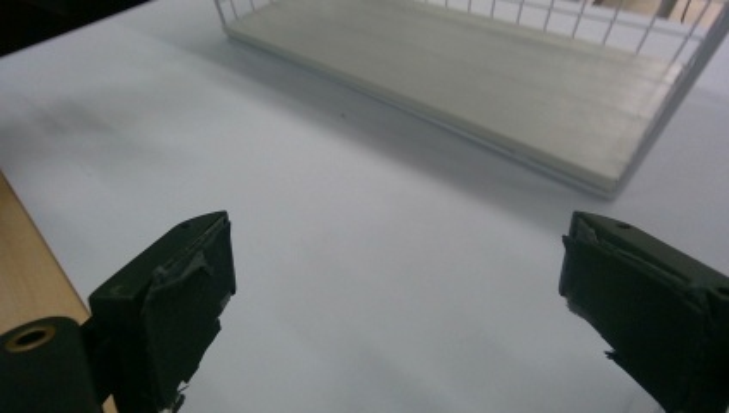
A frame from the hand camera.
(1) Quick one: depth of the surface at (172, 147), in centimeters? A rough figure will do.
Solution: Approximately 29 centimeters.
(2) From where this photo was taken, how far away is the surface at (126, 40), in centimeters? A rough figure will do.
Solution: Approximately 42 centimeters.
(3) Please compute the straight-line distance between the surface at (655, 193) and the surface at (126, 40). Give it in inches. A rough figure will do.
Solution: Approximately 20 inches.
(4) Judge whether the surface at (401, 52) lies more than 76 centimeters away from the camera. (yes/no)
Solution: No.
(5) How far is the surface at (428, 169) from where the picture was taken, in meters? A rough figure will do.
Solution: Approximately 0.25 meters.
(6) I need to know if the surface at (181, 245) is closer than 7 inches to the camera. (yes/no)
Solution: Yes.
